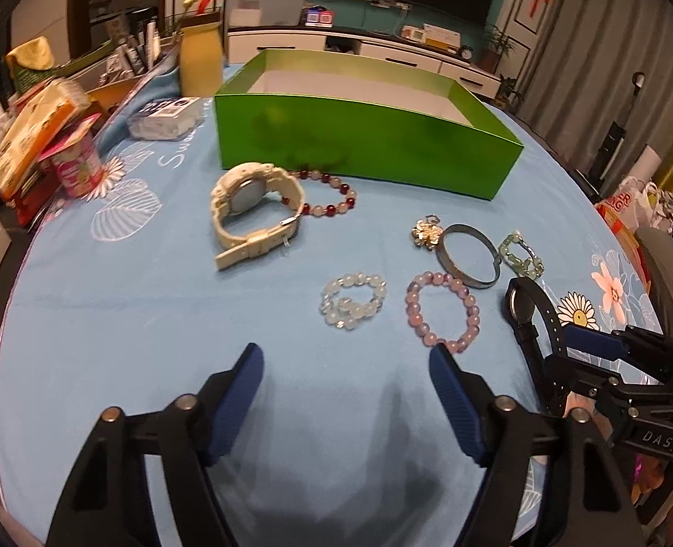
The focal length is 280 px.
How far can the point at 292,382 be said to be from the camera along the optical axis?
5.40 inches

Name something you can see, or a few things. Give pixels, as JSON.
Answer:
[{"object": "red-and-white bead bracelet", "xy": [329, 196]}]

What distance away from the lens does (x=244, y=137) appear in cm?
20.2

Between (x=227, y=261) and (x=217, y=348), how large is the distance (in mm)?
54

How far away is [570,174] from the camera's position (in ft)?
4.688

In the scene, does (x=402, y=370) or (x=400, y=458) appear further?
(x=402, y=370)

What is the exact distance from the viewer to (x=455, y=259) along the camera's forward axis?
20.3cm

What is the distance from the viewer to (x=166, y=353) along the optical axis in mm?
133

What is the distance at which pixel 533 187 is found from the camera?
1.007 feet

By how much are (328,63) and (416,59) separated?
175.0cm

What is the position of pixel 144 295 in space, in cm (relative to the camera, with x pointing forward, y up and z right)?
(15.0, -1.4, -12.3)

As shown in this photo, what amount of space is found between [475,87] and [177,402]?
2464 mm

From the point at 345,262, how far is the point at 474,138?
0.155m

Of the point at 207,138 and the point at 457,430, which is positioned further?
the point at 207,138

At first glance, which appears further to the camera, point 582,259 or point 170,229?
point 582,259

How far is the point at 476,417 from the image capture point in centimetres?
6.7

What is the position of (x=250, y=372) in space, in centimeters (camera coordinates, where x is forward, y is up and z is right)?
(10.0, -3.8, -3.3)

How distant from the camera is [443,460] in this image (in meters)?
0.120
